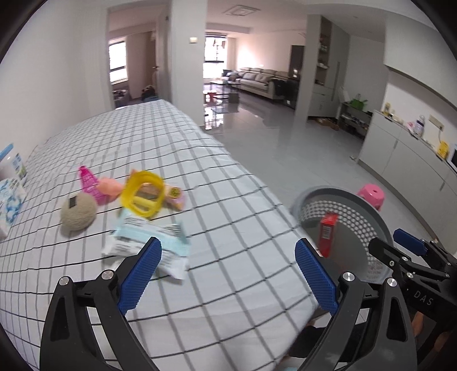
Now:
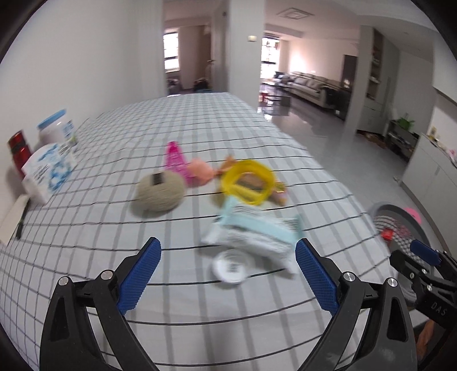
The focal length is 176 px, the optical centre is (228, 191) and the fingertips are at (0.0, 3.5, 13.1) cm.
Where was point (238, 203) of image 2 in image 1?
[129, 215]
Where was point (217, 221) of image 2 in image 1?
[112, 233]
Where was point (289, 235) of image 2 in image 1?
[169, 242]
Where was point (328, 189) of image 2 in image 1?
[236, 184]
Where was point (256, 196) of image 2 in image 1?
[151, 205]
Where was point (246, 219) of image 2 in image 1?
[130, 229]
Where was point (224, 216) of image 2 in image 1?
[118, 228]
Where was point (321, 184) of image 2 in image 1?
[230, 181]
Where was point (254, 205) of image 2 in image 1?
[146, 214]
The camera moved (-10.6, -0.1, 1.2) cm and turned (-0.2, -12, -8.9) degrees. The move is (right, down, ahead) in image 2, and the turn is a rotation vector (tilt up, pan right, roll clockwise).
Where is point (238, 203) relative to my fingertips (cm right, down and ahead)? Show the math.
Same point in image 1: (129, 215)
Lens distortion: too large to triangulate
Depth: about 22.2 cm
Right of the camera = (x - centre x) * depth / focal length = (238 - 228) * 22.2 / 176 = 1.3 cm
Down from the camera = (y - centre y) * depth / focal length = (203 - 191) * 22.2 / 176 = 1.5 cm
Offset = (right, down, depth) - fingertips = (1.3, 1.5, 22.2) - (0.0, 3.5, 13.1) = (1.3, -2.0, 9.1) cm
Would the fingertips close on that exact spot? no
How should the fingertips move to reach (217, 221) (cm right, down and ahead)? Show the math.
Same point in image 1: (112, 233)
Lens distortion: too large to triangulate
Depth: about 21.0 cm
Right of the camera = (x - centre x) * depth / focal length = (217 - 228) * 21.0 / 176 = -1.3 cm
Down from the camera = (y - centre y) * depth / focal length = (221 - 191) * 21.0 / 176 = 3.6 cm
Offset = (right, down, depth) - fingertips = (-1.3, 3.6, 21.0) - (0.0, 3.5, 13.1) = (-1.3, 0.1, 7.9) cm
Would the fingertips close on that exact spot? no
